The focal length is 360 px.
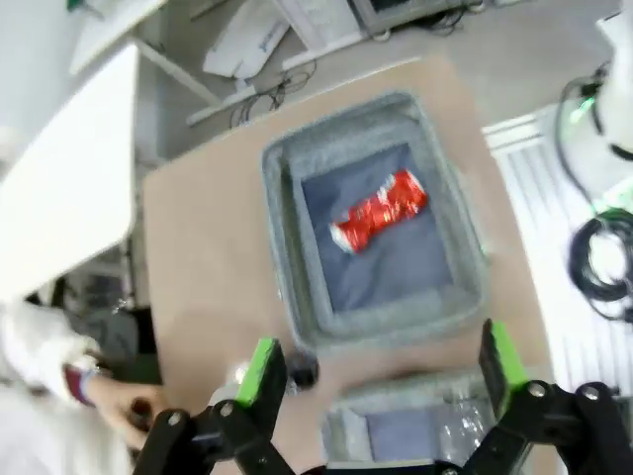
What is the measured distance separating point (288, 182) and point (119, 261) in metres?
1.64

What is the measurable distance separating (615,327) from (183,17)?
291.6 cm

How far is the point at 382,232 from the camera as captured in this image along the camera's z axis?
1.504ft

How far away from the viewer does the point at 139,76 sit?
189.0 cm

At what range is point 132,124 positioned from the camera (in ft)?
2.44

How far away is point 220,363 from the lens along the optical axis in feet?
1.71

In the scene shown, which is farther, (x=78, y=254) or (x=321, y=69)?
(x=321, y=69)

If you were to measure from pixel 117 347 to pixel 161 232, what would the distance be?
639mm

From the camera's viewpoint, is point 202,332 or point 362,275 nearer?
point 362,275

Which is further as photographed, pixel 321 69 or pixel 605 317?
pixel 321 69

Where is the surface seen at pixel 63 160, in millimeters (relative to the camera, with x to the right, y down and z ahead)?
(-734, -238, 843)

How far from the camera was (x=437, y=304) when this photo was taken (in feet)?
1.34

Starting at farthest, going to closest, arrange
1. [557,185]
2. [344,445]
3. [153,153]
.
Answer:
[153,153], [557,185], [344,445]

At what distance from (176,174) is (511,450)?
0.66 meters

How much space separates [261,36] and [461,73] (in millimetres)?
1097

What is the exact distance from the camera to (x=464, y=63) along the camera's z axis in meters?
1.31

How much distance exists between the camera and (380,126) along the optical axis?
1.496 ft

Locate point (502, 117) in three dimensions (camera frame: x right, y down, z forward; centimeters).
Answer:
(72.9, -49.2, 121.8)

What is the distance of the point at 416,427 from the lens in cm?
39.3

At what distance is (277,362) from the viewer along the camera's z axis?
0.13 metres

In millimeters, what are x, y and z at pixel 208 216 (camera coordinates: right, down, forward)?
(-180, -44, 578)

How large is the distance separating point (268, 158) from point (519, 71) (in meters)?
1.32

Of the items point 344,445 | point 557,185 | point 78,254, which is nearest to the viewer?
point 344,445
